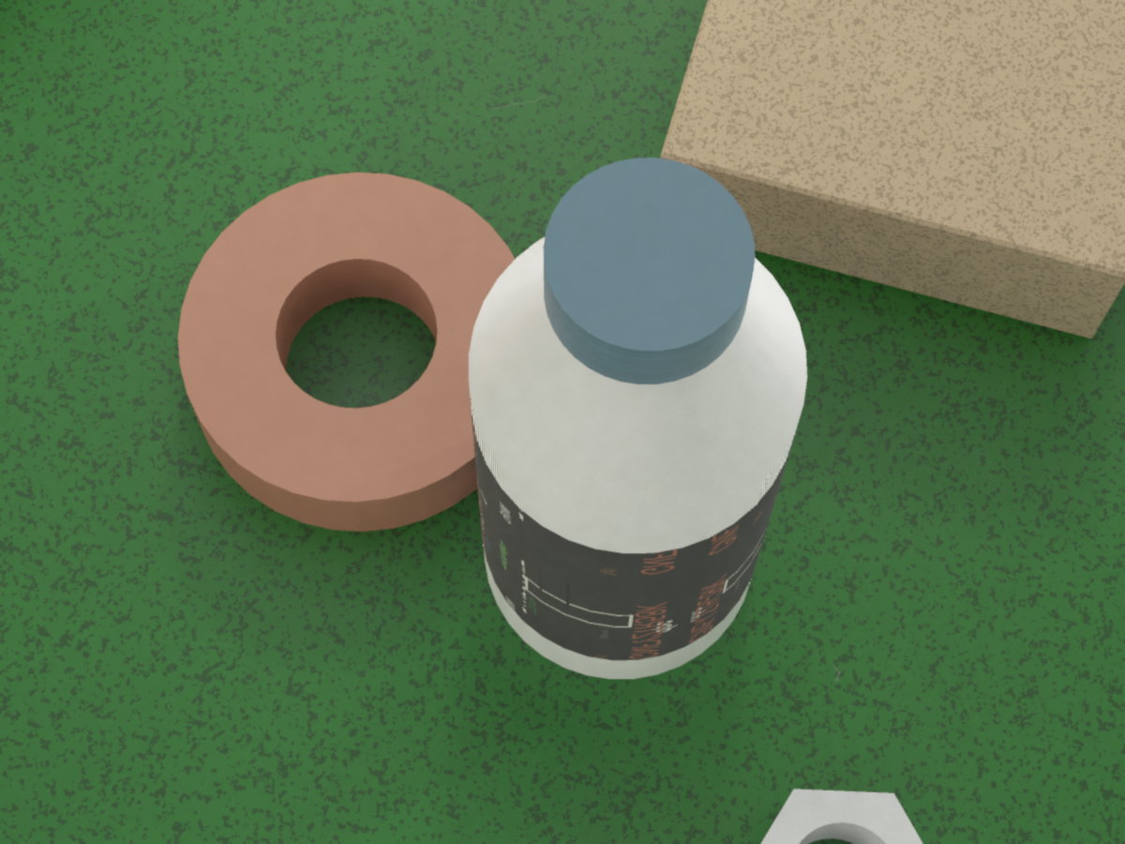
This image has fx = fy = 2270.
Prompt: the depth at point 740,193? Report lengths in mm. Just the number.
Response: 454

Prompt: the depth at point 900,643? Report lengths in mm. Just the number.
Response: 447

Prompt: the depth at point 1,795? Report lengths in mm. Just the number.
Response: 436

Prompt: the depth at the bottle at pixel 632,420? Report lengths in mm. Just the number.
Response: 337

Prompt: the depth at point 322,286? Report lengths in mm. Just the number.
Response: 462

Prompt: the depth at point 1087,835? Report lengths in mm. Just the number.
Response: 435

Prompt: Depth of point 622,418 from the viewer? Report lengths in mm. Just the number.
Response: 337

Prompt: Where along the depth axis is point 716,217, counting from the camera? Report lengths in mm. Just the number.
Response: 323

